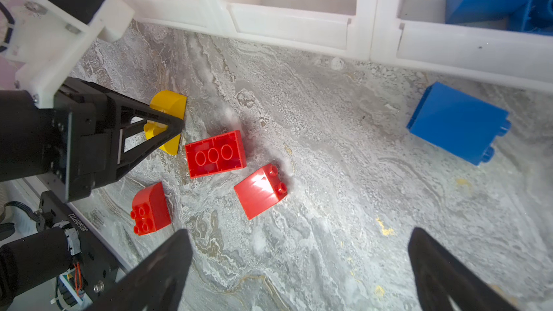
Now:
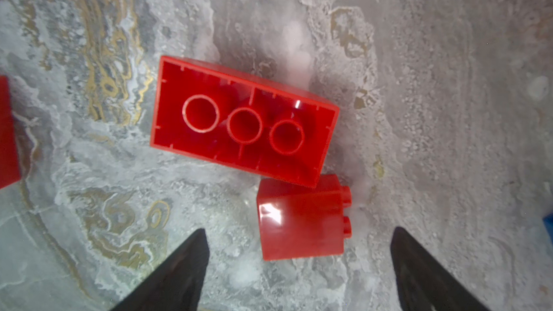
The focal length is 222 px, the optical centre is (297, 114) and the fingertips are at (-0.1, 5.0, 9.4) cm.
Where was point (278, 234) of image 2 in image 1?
[247, 202]
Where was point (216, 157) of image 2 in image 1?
[207, 172]
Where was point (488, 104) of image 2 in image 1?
[318, 87]
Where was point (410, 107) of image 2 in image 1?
[284, 112]
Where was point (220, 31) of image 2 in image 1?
[207, 127]
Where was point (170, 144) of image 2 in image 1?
[195, 174]
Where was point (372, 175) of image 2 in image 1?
[287, 154]
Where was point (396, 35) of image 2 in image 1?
[261, 88]
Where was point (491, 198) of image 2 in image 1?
[358, 133]
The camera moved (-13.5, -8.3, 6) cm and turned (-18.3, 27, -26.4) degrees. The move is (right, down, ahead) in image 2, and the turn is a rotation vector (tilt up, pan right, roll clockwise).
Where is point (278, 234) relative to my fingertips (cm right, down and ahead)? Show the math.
Match in image 1: (247, 202)
Lens distortion: small
Corrected for the turn = (247, 202) rotated by (18.3, -27, 26.4) degrees = (95, 76)
Disparity in x = 95 − 278 = -183 px
Pixels from centre = 95 − 297 = -202 px
Depth = (focal length × move right − pixels from centre × move ahead) / disparity = (222 × (-13.5) − (-202) × 6) / (-183) = (-2997 − (-1212)) / (-183) = -1785 / (-183) = 9.8 cm
Right of the camera ≈ -0.8 cm
Down from the camera ≈ 4.9 cm
From the fingertips = (right, down, depth) − fingertips = (-0.8, 4.9, 9.8) − (-0.1, 5.0, 9.4) = (-0.7, -0.1, 0.4) cm
Between the fingers? yes
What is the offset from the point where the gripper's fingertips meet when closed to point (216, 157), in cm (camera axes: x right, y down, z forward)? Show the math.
Match in image 1: (207, 172)
Lens distortion: small
Corrected for the turn = (207, 172) rotated by (18.3, -27, 26.4) degrees = (37, 13)
Disparity in x = 37 − 216 = -179 px
Pixels from centre = 37 − 297 = -260 px
Depth = (focal length × move right − pixels from centre × move ahead) / disparity = (222 × (-13.5) − (-260) × 6) / (-179) = (-2997 − (-1560)) / (-179) = -1437 / (-179) = 8.0 cm
Right of the camera = (x − centre x) × depth / focal length = (216 − 297) × 8.0 / 222 = -2.9 cm
Down from the camera = (y − centre y) × depth / focal length = (157 − 114) × 8.0 / 222 = 1.5 cm
From the fingertips = (right, down, depth) − fingertips = (-2.9, 1.5, 8.0) − (-0.1, 5.0, 9.4) = (-2.8, -3.5, -1.4) cm
Between the fingers? no
